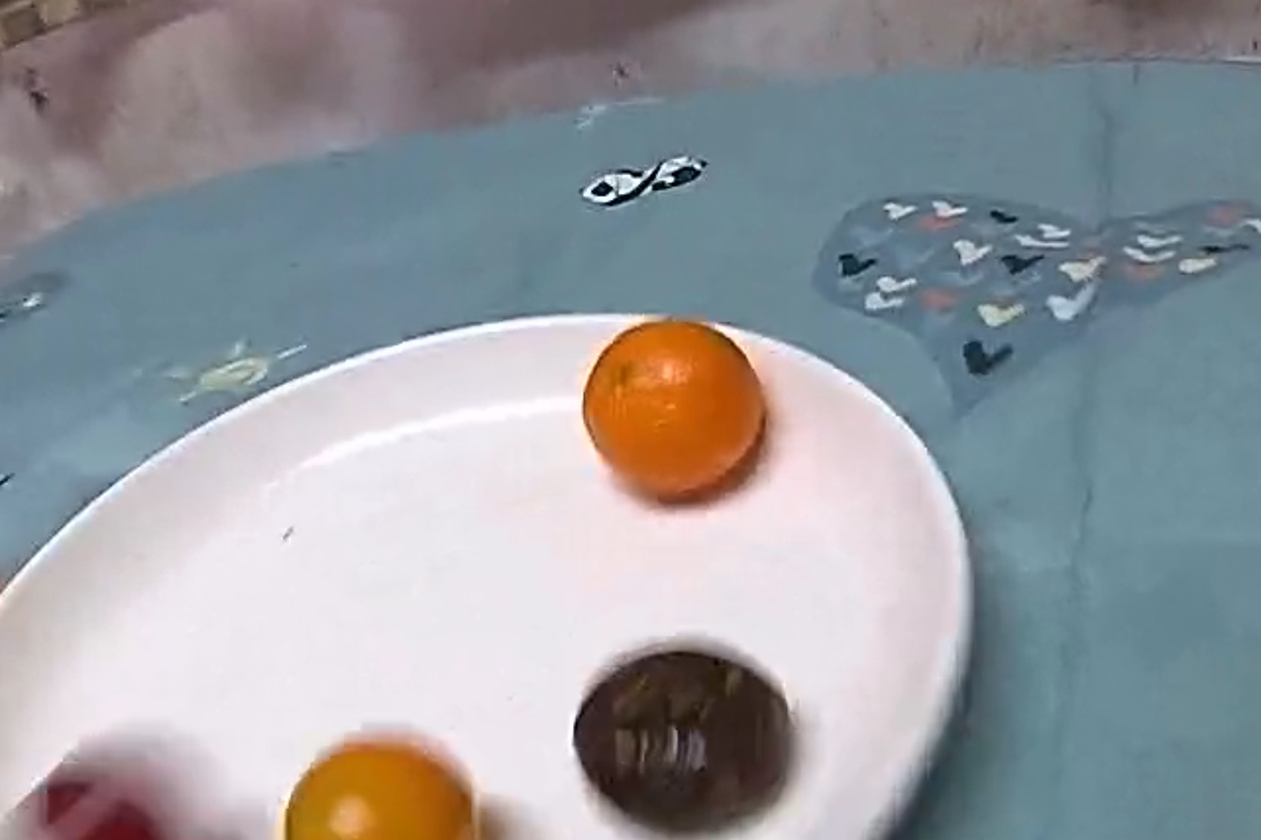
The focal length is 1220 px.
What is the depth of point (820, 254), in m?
0.401
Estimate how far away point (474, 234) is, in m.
0.502
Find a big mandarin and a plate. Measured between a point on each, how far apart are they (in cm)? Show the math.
Big mandarin: at (676, 411), depth ~ 29.8 cm
Plate: at (393, 544), depth ~ 34.2 cm
Offset in the image plane ~ 8.1 cm
Depth offset = 34.2 - 29.8 = 4.4 cm
Distance = sqrt(offset in the image plane**2 + depth offset**2) = sqrt(8.1**2 + 4.4**2) = 9.2 cm
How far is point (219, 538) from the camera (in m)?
0.362
